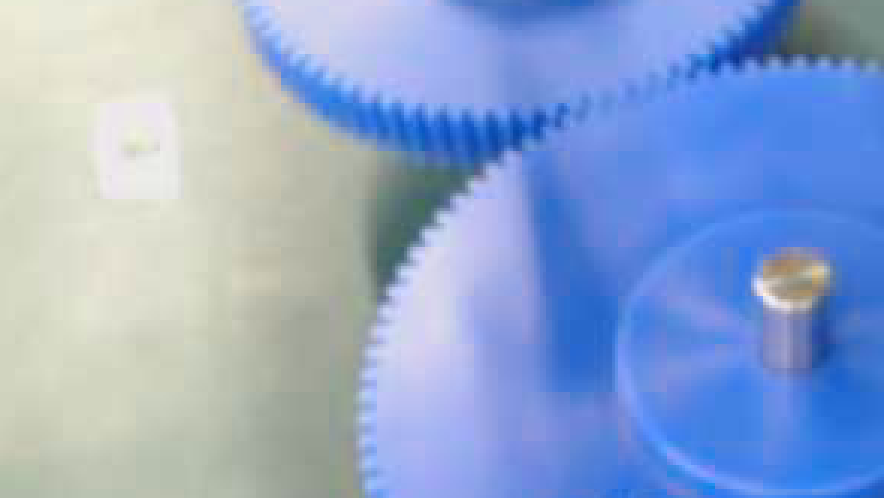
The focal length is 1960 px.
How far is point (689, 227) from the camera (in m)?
0.34
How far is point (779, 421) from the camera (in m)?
0.31
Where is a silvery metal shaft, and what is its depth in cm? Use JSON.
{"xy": [794, 279], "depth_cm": 30.6}
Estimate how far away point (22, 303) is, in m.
0.41
